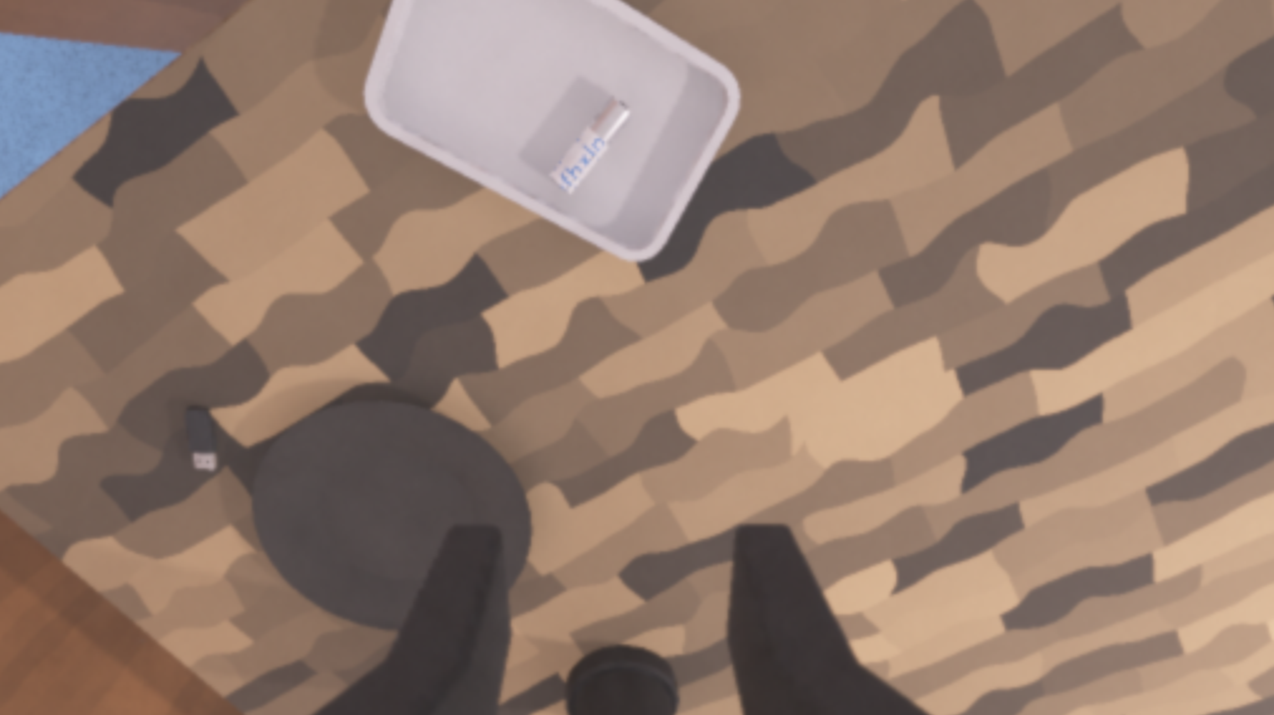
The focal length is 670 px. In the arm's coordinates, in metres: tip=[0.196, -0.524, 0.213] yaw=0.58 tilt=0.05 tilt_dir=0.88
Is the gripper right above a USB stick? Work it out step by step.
USB stick: pixel (202, 436)
Where the gripper would land: (587, 236)
Error right in the picture ≈ -0.246 m
Error up in the picture ≈ -0.118 m
Picture right, in the arm's axes = (cos(yaw), sin(yaw)) = (cos(0.58), sin(0.58)) = (0.836, 0.548)
Picture up, in the arm's axes = (-sin(yaw), cos(yaw)) = (-0.548, 0.836)
Move = error right × picture right + error up × picture up = -0.246 × (0.836, 0.548) + (-0.118) × (-0.548, 0.836) = (-0.141, -0.233) m
New position = tip + move = (0.196, -0.524) + (-0.141, -0.233) = (0.055, -0.757) m
Length of the move = √((-0.141)² + (-0.233)²) = 0.272 m
Lined up (within 0.02 m)? 0.272 ≥ 0.02, so no
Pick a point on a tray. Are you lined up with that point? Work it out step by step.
Tray: pixel (535, 81)
Where the gripper would land: (587, 236)
Error right in the picture ≈ -0.024 m
Error up in the picture ≈ 0.076 m
Picture right, in the arm's axes = (cos(yaw), sin(yaw)) = (cos(0.58), sin(0.58)) = (0.836, 0.548)
Picture up, in the arm's axes = (-sin(yaw), cos(yaw)) = (-0.548, 0.836)
Move = error right × picture right + error up × picture up = -0.024 × (0.836, 0.548) + 0.076 × (-0.548, 0.836) = (-0.062, 0.050) m
New position = tip + move = (0.196, -0.524) + (-0.062, 0.050) = (0.134, -0.474) m
Length of the move = √((-0.062)² + 0.050²) = 0.080 m
Lined up (within 0.02 m)? 0.080 ≥ 0.02, so no
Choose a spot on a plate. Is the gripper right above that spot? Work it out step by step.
Plate: pixel (378, 504)
Where the gripper would land: (587, 236)
Error right in the picture ≈ -0.145 m
Error up in the picture ≈ -0.176 m
Picture right, in the arm's axes = (cos(yaw), sin(yaw)) = (cos(0.58), sin(0.58)) = (0.836, 0.548)
Picture up, in the arm's axes = (-sin(yaw), cos(yaw)) = (-0.548, 0.836)
Move = error right × picture right + error up × picture up = -0.145 × (0.836, 0.548) + (-0.176) × (-0.548, 0.836) = (-0.025, -0.227) m
New position = tip + move = (0.196, -0.524) + (-0.025, -0.227) = (0.171, -0.751) m
Length of the move = √((-0.025)² + (-0.227)²) = 0.228 m
Lined up (within 0.02 m)? 0.228 ≥ 0.02, so no
